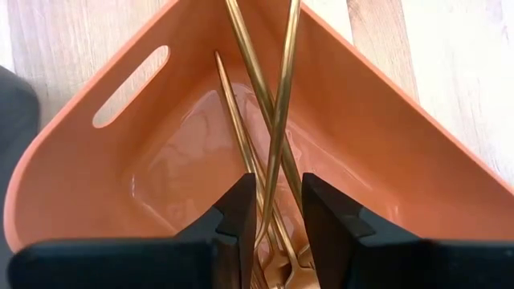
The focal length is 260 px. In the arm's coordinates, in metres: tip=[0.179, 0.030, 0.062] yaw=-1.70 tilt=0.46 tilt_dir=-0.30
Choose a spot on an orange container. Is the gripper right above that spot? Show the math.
Orange container: at (124, 179)
Spot straight below the gripper: (261, 181)
Gap right in the picture ≈ -0.089 m
Gap up in the picture ≈ 0.002 m
Picture right, in the arm's axes = (cos(yaw), sin(yaw)) = (cos(-1.70), sin(-1.70)) = (-0.129, -0.992)
Picture up, in the arm's axes = (-sin(yaw), cos(yaw)) = (0.992, -0.129)
Move = gap right × picture right + gap up × picture up = -0.089 × (-0.129, -0.992) + 0.002 × (0.992, -0.129) = (0.013, 0.088) m
New position = tip + move = (0.179, 0.030) + (0.013, 0.088) = (0.192, 0.118) m
Distance to move = √(0.013² + 0.088²) = 0.089 m
Lined up (within 0.02 m)? 0.089 ≥ 0.02, so no
